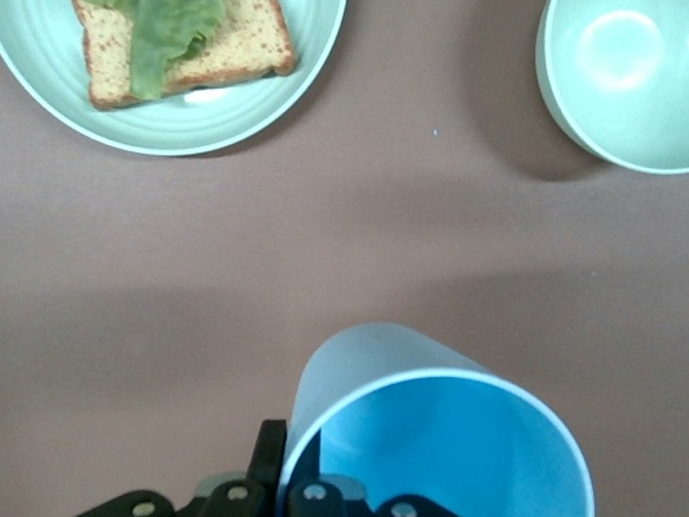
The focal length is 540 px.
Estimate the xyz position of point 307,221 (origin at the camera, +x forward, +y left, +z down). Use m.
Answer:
(0.329, 0.023, -0.023)

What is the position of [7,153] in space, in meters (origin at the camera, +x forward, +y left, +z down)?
(0.313, 0.202, -0.063)

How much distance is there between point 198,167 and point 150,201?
3.7 centimetres

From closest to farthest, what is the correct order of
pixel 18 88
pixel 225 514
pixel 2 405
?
pixel 225 514 → pixel 18 88 → pixel 2 405

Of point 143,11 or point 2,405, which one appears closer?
point 143,11

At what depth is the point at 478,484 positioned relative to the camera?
6.93 inches

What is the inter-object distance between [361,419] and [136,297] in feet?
0.60

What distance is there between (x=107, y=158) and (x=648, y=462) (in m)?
0.40

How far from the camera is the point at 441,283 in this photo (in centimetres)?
34.0

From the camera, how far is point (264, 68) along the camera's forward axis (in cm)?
29.2

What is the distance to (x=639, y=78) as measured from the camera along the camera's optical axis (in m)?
0.32

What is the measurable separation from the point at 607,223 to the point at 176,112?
27.1cm

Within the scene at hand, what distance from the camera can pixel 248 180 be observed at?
12.74 inches

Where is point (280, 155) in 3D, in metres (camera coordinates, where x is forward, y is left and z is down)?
(0.322, 0.038, -0.061)

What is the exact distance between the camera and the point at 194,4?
0.883 feet

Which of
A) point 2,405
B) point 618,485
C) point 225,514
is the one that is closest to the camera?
point 225,514

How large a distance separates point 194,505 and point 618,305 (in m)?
0.31

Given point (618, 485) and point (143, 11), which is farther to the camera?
point (618, 485)

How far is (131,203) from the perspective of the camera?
1.055ft

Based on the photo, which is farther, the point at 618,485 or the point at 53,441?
the point at 618,485

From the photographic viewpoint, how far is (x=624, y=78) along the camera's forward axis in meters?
0.32

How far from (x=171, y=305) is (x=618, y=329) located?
287 mm

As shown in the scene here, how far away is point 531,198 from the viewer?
1.100 feet
